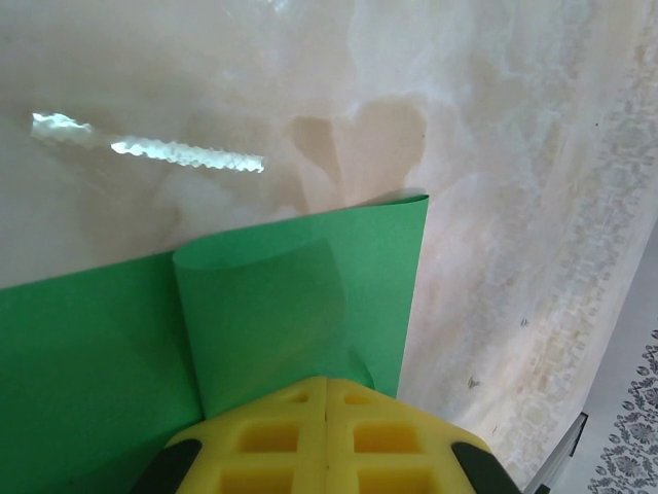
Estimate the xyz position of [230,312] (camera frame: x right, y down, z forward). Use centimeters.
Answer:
(-1.5, 1.0, 6.8)

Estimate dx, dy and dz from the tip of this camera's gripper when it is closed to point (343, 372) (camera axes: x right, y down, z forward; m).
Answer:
(0.004, -0.006, 0.002)

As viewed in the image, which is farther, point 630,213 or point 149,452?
point 630,213

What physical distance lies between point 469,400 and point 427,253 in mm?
101

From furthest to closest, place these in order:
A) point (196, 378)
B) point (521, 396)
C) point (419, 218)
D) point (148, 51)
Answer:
point (521, 396) > point (419, 218) > point (196, 378) > point (148, 51)

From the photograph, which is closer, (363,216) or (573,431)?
(363,216)

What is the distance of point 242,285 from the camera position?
0.223 feet

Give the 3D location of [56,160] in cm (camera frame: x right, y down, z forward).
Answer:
(-2.9, -1.0, 4.4)

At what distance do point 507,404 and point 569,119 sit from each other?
15.9 centimetres

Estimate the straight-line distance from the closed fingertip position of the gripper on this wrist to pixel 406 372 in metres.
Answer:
0.039

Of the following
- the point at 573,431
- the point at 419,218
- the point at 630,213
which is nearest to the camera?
the point at 419,218

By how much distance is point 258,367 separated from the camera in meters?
0.076

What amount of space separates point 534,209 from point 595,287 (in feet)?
0.722

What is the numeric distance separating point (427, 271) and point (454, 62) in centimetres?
5.3

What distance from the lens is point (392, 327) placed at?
105 mm

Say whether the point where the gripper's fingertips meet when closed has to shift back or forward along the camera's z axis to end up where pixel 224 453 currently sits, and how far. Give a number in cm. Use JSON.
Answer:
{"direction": "back", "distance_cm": 3.3}

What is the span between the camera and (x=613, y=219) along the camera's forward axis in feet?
0.959

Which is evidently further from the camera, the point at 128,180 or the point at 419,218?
the point at 419,218

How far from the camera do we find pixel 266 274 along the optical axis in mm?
71

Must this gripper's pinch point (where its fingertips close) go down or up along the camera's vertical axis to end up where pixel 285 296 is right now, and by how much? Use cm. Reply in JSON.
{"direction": "up", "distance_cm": 2.6}

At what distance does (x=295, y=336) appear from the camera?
8.0 cm

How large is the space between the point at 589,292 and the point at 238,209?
33.9 cm

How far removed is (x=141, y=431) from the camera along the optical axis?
0.063 m

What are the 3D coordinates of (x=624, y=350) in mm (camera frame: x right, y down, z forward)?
(463, 153, 613)

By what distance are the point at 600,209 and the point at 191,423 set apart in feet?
0.903

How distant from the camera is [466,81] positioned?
98 millimetres

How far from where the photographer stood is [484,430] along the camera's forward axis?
8.43 inches
